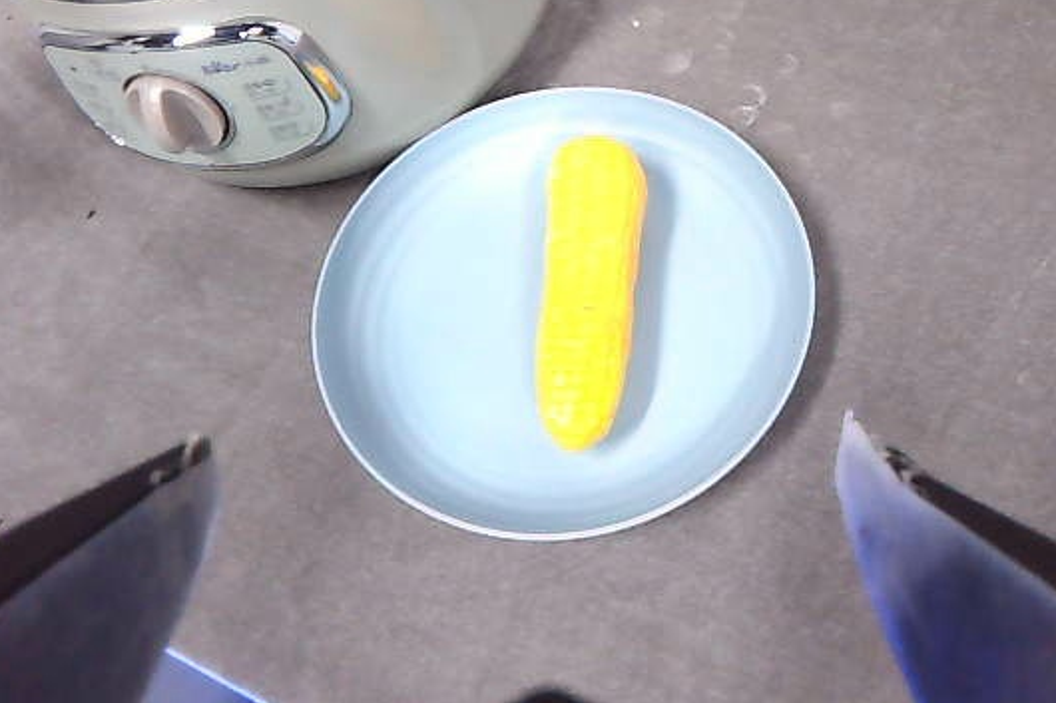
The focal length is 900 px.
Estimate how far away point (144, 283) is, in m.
0.427
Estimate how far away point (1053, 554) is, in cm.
9.7
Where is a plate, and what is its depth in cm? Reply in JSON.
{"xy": [421, 329], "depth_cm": 37.8}
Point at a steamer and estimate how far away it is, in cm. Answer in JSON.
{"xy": [379, 32], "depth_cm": 35.2}
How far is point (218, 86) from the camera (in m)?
0.343
